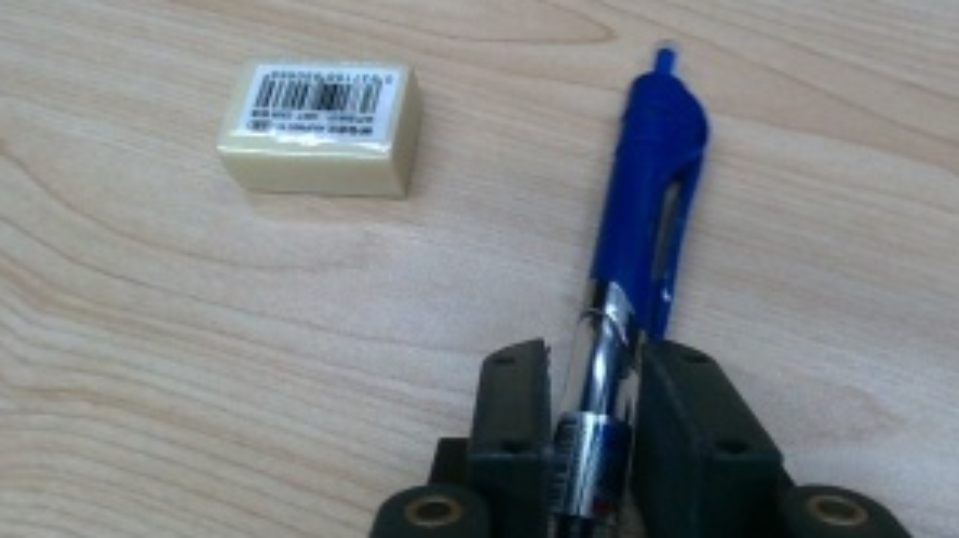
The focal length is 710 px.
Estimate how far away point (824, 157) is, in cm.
13.0
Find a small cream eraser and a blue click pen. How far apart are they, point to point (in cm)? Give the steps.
Small cream eraser: pixel (319, 128), depth ~ 12.3 cm
Blue click pen: pixel (649, 192), depth ~ 10.4 cm
Offset across the image ~ 5.7 cm
Depth offset = 12.3 - 10.4 = 1.9 cm
Total distance = sqrt(offset across the image**2 + depth offset**2) = sqrt(5.7**2 + 1.9**2) = 6.0 cm
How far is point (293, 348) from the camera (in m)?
0.122
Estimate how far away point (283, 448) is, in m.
0.116
